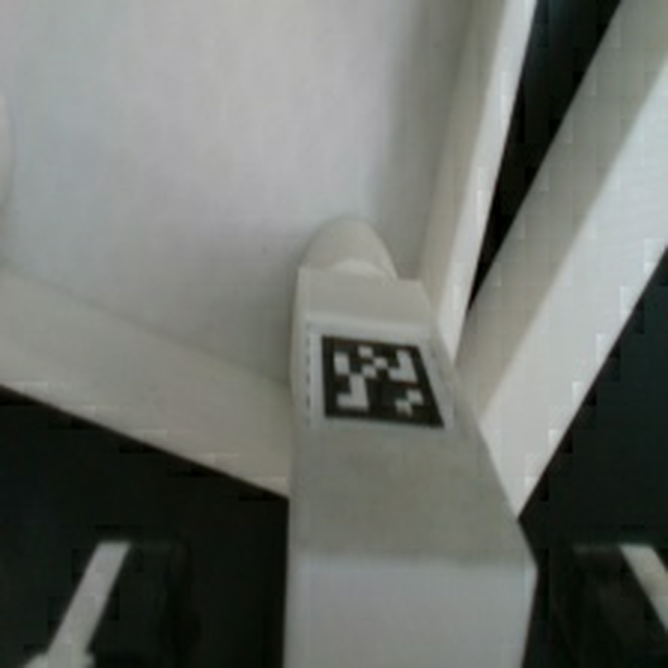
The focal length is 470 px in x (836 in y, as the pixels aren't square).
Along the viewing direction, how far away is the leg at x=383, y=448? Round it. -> Approximately 3 in.
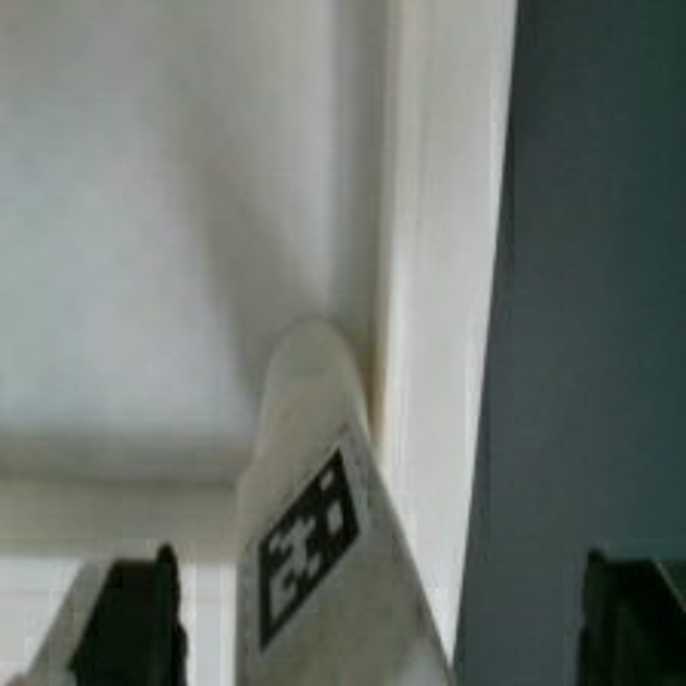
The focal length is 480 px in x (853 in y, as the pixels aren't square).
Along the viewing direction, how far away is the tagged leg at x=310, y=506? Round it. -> Approximately 4 in.
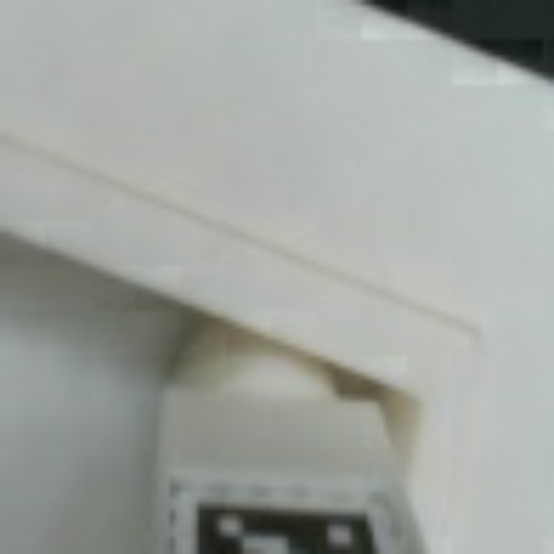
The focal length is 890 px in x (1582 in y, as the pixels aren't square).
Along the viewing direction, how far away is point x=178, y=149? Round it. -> Approximately 5 in.
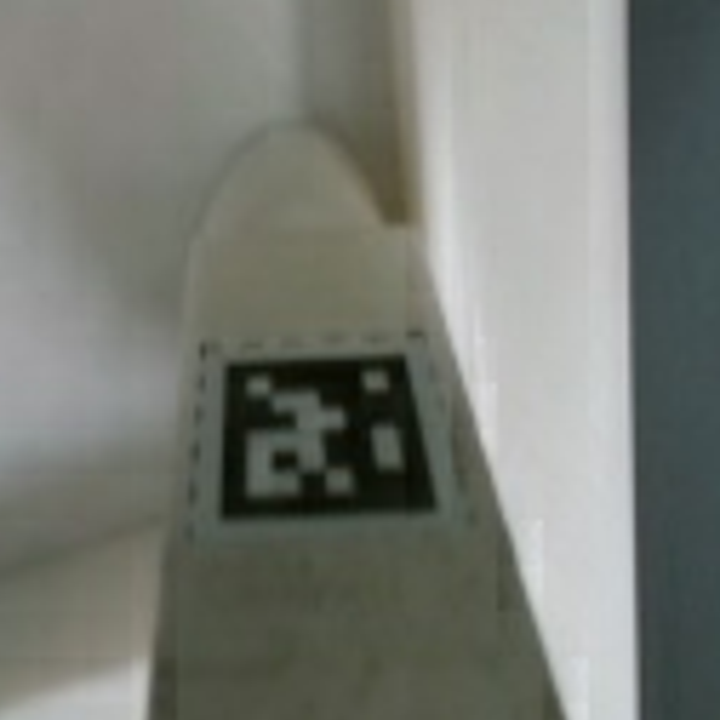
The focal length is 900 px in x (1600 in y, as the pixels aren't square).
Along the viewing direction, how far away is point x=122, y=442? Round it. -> Approximately 6 in.
